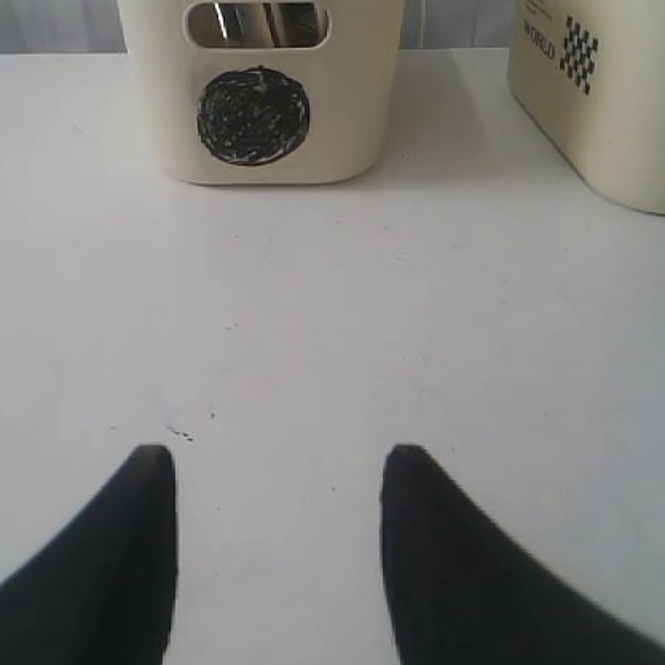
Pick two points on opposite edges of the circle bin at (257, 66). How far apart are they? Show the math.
True span ≈ 15.4 cm
Opposite edges: (134, 65), (396, 65)
Apparent span = 396 - 134 = 262 px
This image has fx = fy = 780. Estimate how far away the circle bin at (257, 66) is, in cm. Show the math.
Depth = focal length × true span / apparent span = 780 × 15.4 / 262 = 45.8 cm
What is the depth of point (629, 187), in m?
0.457
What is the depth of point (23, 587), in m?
0.079
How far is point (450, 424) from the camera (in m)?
0.335
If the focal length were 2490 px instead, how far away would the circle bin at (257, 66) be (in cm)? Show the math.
Depth = focal length × true span / apparent span = 2490 × 15.4 / 262 = 146.4 cm
